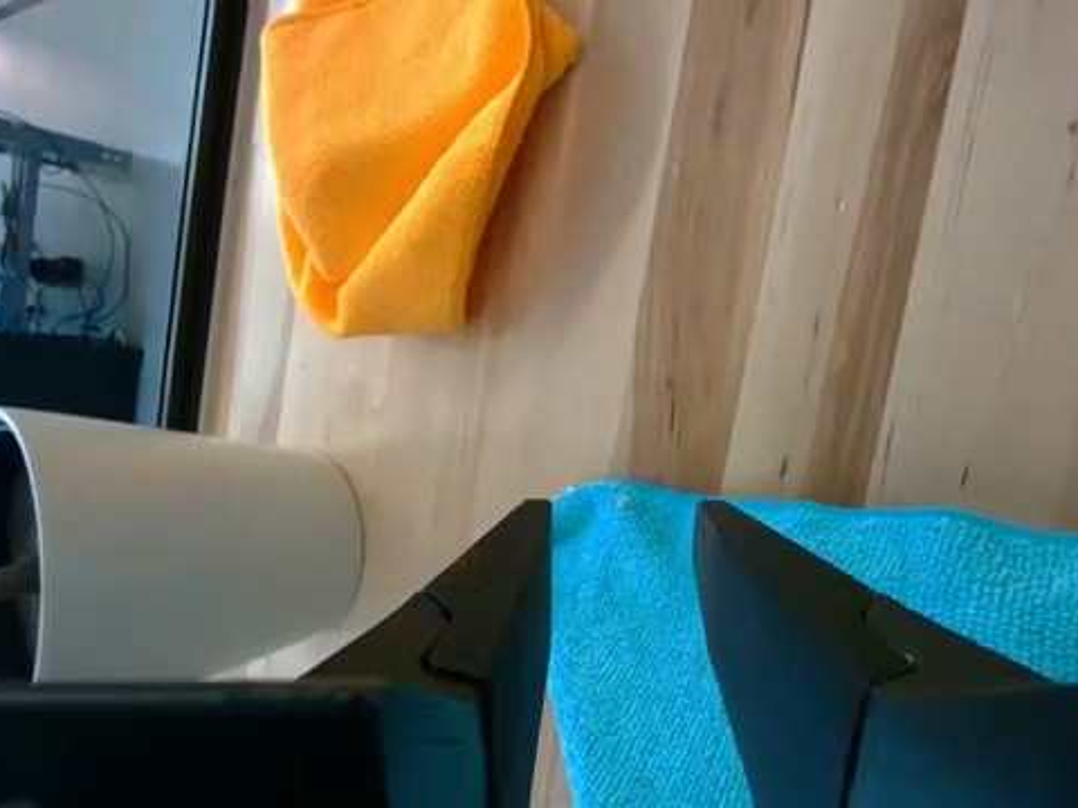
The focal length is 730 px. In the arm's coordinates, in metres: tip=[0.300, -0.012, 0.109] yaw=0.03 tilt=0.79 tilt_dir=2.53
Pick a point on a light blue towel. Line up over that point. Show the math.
Light blue towel: pixel (1036, 602)
Spot straight below the gripper: (857, 509)
Error right in the image ≈ 0.041 m
Error up in the image ≈ -0.018 m
Image right, in the arm's axes = (cos(yaw), sin(yaw)) = (cos(0.03), sin(0.03)) = (1.000, 0.030)
Image up, in the arm's axes = (-sin(yaw), cos(yaw)) = (-0.030, 1.000)
Move = error right × image right + error up × image up = 0.041 × (1.000, 0.030) + (-0.018) × (-0.030, 1.000) = (0.042, -0.017) m
New position = tip + move = (0.300, -0.012) + (0.042, -0.017) = (0.342, -0.029) m
Length of the move = √(0.042² + (-0.017)²) = 0.045 m
Lined up before moving (within 0.02 m)? 0.045 ≥ 0.02, so no
